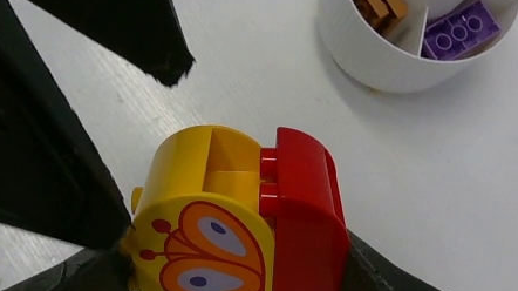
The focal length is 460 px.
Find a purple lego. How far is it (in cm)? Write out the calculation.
Location: (469, 26)
Endpoints: (445, 17), (468, 53)
Span in pixels = sqrt((468 - 445)^2 + (53 - 17)^2) = 43 px
Real span: about 3.5 cm
Distance from the camera = focal length * real span / span in pixels = 460 * 3.5 / 43 = 37.4 cm
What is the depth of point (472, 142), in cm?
43.5
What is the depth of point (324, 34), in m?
0.401
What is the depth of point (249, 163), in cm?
13.2
